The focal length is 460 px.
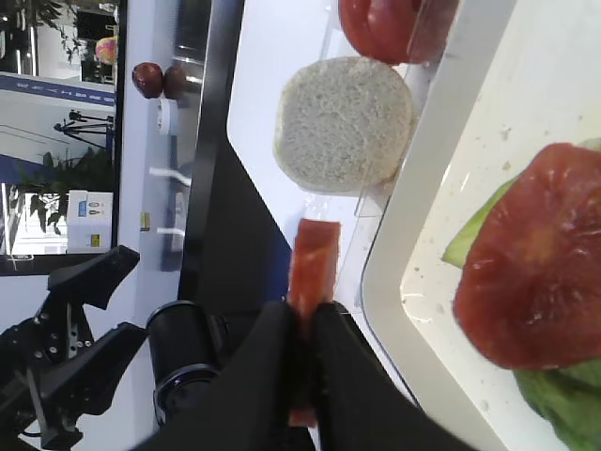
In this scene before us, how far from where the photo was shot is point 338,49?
1.272 ft

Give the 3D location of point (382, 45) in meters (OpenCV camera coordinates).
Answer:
(0.044, -0.092, 0.255)

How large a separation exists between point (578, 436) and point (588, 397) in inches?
0.80

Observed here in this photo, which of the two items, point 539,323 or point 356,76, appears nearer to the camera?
point 539,323

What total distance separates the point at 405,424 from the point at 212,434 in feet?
0.091

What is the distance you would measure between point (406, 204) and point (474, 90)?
0.236 feet

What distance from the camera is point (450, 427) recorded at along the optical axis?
230mm

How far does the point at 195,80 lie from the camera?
798 millimetres

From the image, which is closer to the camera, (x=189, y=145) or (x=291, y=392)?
(x=291, y=392)

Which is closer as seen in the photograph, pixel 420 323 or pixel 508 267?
pixel 508 267

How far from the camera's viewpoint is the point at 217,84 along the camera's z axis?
71.5cm

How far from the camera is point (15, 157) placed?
3.522m

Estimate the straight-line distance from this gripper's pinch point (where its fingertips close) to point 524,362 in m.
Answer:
0.088

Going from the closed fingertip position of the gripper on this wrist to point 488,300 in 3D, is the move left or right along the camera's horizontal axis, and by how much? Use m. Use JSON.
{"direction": "right", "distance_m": 0.070}

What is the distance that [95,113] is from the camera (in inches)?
140.93

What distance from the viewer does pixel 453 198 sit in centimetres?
25.7

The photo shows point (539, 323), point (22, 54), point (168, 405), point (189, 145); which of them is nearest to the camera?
point (539, 323)

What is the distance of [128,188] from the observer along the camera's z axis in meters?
1.508

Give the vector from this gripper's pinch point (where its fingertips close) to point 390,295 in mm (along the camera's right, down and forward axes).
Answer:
(57, 21, 178)

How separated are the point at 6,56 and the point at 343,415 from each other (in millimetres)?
4294

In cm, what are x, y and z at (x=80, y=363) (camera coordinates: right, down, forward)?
(-15.9, 10.8, 32.9)

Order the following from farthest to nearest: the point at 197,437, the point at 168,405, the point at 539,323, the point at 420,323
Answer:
the point at 168,405, the point at 420,323, the point at 539,323, the point at 197,437

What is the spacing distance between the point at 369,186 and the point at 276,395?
22.2cm

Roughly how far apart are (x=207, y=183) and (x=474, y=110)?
2.033 feet

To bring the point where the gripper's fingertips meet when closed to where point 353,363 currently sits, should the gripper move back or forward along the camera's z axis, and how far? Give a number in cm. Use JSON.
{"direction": "back", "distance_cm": 3.3}

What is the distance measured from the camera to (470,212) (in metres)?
0.244

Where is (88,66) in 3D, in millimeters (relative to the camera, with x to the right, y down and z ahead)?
(-1652, -1119, 3565)
